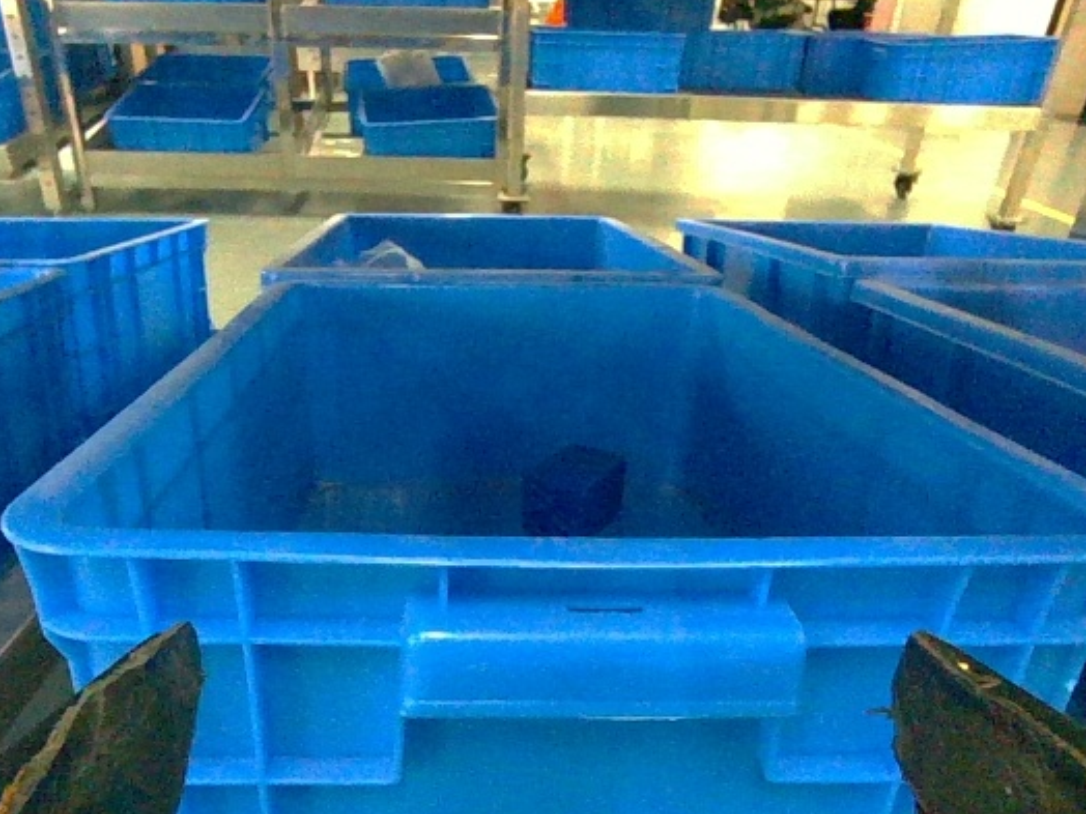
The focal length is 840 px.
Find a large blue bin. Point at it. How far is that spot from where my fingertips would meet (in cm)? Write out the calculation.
Where the fingertips would meet: pixel (546, 669), depth ≈ 10.0 cm
Large blue bin: pixel (558, 249), depth ≈ 101.3 cm
Forward = object depth - fingertip depth = 101.3 - 10.0 = 91.3 cm
Right of the fingertips ≈ 9.4 cm
Down from the fingertips ≈ -30.3 cm
Distance = √(forward² + right² + down²) = √(91.3² + 9.4² + (-30.3)²) = 96.7 cm
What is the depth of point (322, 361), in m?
0.619
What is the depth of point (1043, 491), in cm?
26.9
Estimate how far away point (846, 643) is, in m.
0.226
